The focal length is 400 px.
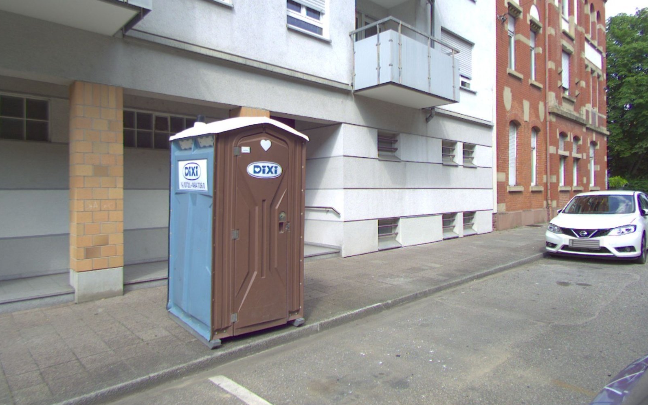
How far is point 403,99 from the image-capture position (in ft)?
32.4

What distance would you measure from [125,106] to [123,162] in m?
1.75

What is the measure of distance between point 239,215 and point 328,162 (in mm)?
5294

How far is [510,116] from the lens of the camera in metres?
14.9

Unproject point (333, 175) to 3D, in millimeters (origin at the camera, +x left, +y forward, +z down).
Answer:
(-203, 8960, -571)

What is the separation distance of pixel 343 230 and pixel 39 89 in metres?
6.04

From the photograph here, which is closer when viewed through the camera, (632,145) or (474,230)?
(474,230)

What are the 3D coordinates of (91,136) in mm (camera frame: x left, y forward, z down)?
(3105, 5153, -842)

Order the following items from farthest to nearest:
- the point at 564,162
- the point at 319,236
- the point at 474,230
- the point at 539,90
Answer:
the point at 564,162, the point at 539,90, the point at 474,230, the point at 319,236

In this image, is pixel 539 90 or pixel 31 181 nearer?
pixel 31 181

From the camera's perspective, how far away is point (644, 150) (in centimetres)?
3657

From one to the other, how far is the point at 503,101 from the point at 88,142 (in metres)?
13.5

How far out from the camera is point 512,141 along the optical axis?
15.7 meters

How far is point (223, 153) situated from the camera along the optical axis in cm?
382

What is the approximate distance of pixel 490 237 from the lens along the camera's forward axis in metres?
12.4

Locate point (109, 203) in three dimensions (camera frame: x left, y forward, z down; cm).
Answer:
(294, 533, 1)

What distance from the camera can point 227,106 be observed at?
6844mm

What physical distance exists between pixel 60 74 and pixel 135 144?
209cm

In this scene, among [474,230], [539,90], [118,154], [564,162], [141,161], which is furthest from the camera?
[564,162]

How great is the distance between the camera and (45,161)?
19.1 feet

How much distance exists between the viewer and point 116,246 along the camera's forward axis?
6.62 metres

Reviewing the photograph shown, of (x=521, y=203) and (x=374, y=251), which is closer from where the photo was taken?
(x=374, y=251)

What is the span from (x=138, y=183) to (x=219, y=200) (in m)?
3.82
